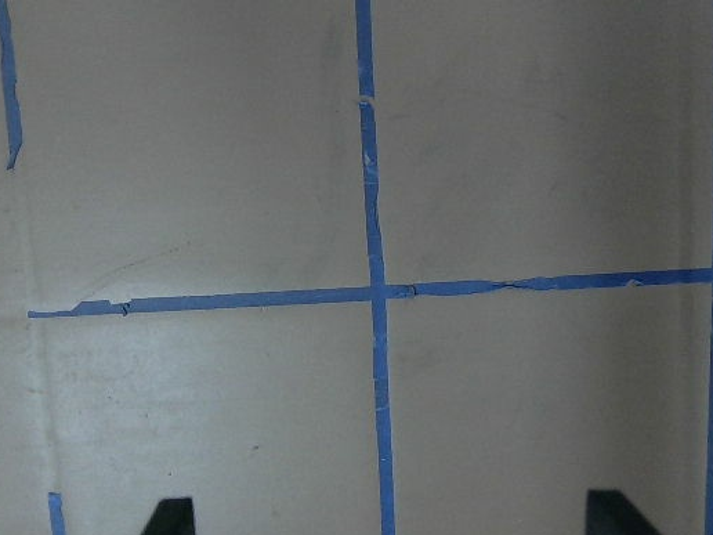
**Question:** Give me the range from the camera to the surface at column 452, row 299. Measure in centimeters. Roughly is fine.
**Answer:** approx. 45cm

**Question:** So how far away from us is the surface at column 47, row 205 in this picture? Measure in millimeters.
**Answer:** approx. 443mm

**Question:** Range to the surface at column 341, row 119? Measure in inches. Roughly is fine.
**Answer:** approx. 17in

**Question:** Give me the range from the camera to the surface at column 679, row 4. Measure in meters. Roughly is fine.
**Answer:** approx. 0.43m

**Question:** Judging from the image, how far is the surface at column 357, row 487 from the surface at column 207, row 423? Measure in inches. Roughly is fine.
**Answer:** approx. 5in

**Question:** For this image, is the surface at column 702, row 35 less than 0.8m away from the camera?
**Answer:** yes

